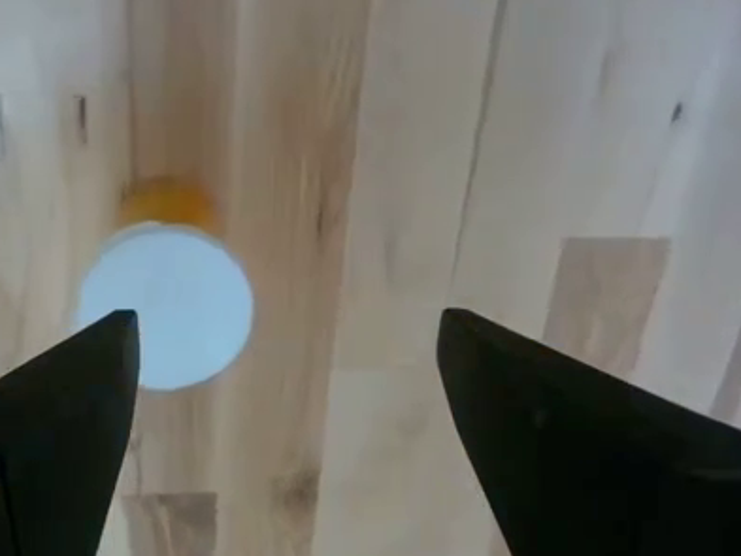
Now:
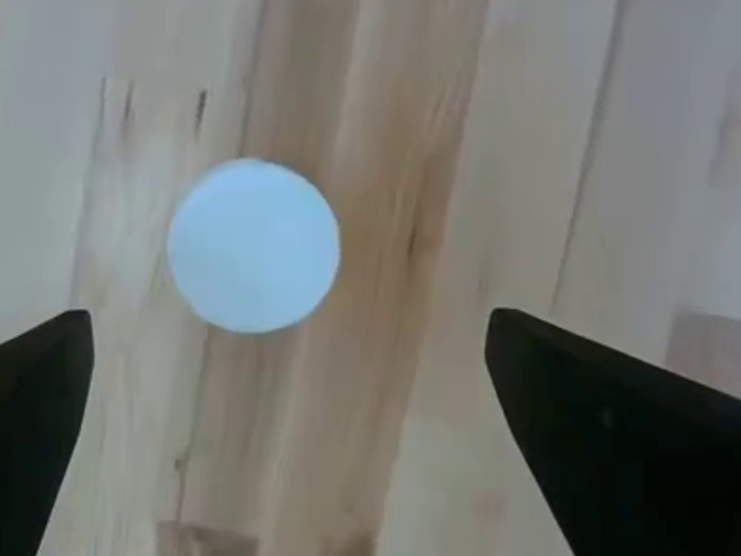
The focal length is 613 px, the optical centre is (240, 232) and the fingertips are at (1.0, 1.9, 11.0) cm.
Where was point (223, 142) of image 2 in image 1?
[113, 142]
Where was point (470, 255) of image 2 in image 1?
[376, 222]
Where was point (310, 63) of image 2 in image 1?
[192, 46]
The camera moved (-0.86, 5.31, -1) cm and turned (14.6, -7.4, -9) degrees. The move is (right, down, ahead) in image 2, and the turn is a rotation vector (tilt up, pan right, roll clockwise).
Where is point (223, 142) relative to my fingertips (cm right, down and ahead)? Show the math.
Same point in image 1: (113, 142)
Lens distortion: small
With the camera's turn undone = (113, 142) rotated by (-14.6, 7.4, 9) degrees = (198, 287)
Shift in y = 287 − 142 = 145 px
Pixels from centre = 287 − 232 = 55 px
Depth = (focal length × move down − pixels from centre × move ahead) ÷ shift = (613 × 5.31 − 55 × (-1)) ÷ 145 = (3255.03 − (-55)) ÷ 145 = 3310.03 ÷ 145 = 22.8 cm
Right of the camera = (x − centre x) × depth ÷ focal length = (223 − 240) × 22.8 ÷ 613 = -0.6 cm
Down from the camera = (y − centre y) × depth ÷ focal length = (142 − 232) × 22.8 ÷ 613 = -3.3 cm
Offset = (right, down, depth) − fingertips = (-0.6, -3.3, 22.8) − (1.0, 1.9, 11.0) = (-1.6, -5.2, 11.8) cm
Between the fingers? no
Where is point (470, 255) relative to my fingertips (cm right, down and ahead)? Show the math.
Same point in image 1: (376, 222)
Lens distortion: small
With the camera's turn undone = (376, 222) rotated by (-14.6, 7.4, 9) degrees = (455, 413)
Shift in y = 413 − 255 = 158 px
Pixels from centre = 413 − 232 = 181 px
Depth = (focal length × move down − pixels from centre × move ahead) ÷ shift = (613 × 5.31 − 181 × (-1)) ÷ 158 = (3255.03 − (-181)) ÷ 158 = 3436.03 ÷ 158 = 21.7 cm
Right of the camera = (x − centre x) × depth ÷ focal length = (470 − 240) × 21.7 ÷ 613 = 8.1 cm
Down from the camera = (y − centre y) × depth ÷ focal length = (255 − 232) × 21.7 ÷ 613 = 0.8 cm
Offset = (right, down, depth) − fingertips = (8.1, 0.8, 21.7) − (1.0, 1.9, 11.0) = (7.1, -1.1, 10.7) cm
Between the fingers? no
